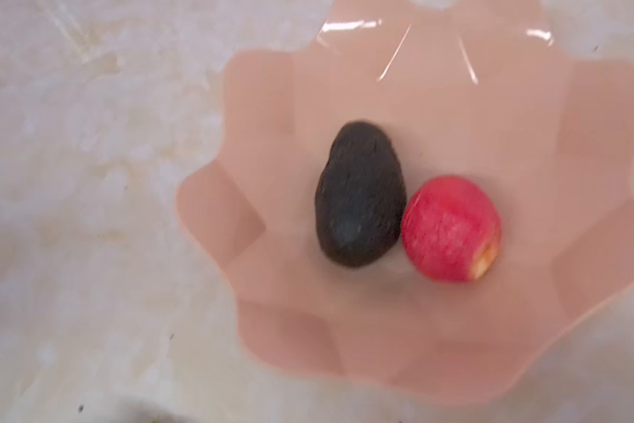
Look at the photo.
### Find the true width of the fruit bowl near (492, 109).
I'd put it at 23.5cm.

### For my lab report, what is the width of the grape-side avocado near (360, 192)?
4.9cm

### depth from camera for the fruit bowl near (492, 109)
The camera is 30.7cm from the fruit bowl near (492, 109).

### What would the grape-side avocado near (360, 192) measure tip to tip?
8.1cm.

